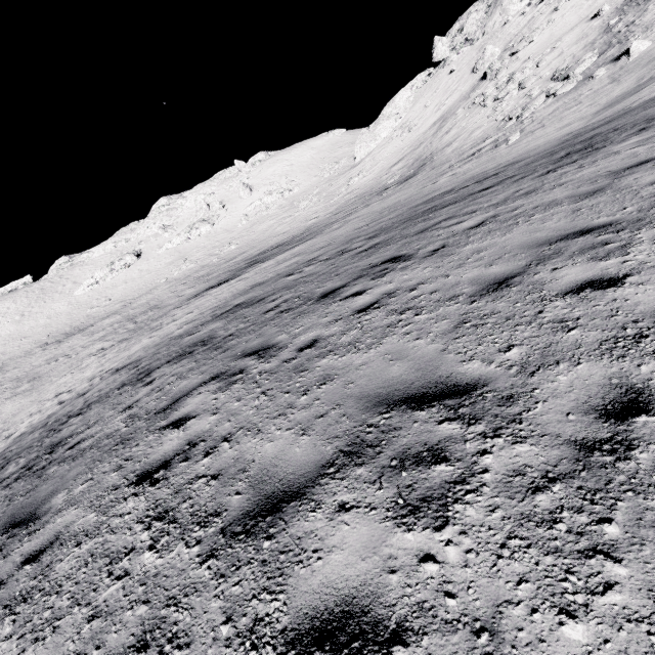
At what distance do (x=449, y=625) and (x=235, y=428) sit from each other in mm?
3083

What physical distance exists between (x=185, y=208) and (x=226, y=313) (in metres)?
70.1

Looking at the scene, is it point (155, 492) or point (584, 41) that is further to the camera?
point (584, 41)

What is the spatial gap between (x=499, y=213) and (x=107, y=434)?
10111 mm

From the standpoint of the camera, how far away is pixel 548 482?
2.01 m

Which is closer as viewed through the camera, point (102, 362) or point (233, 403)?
point (233, 403)

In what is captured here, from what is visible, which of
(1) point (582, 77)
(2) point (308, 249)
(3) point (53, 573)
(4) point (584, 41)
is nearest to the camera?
(3) point (53, 573)

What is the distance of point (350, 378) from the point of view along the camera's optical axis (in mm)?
4055

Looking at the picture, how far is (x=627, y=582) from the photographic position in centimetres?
149

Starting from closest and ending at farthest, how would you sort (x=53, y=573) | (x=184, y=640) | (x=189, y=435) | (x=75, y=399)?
1. (x=184, y=640)
2. (x=53, y=573)
3. (x=189, y=435)
4. (x=75, y=399)

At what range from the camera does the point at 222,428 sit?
4.29 meters

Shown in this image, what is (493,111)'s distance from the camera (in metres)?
28.7

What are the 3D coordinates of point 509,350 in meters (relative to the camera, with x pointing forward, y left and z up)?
(3.27, -1.81, -0.23)

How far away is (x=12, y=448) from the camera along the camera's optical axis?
11922mm

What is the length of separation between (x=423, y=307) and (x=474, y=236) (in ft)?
10.8

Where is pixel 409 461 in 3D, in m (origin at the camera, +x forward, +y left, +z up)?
(2.55, -0.64, -1.04)

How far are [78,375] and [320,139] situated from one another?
2566 inches

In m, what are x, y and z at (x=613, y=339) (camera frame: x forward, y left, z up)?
(2.85, -2.49, -0.10)

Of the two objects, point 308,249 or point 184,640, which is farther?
point 308,249

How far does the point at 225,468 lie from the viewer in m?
3.49

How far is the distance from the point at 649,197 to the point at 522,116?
23.8 metres

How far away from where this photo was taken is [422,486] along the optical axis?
7.61ft

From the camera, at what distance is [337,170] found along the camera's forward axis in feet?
177
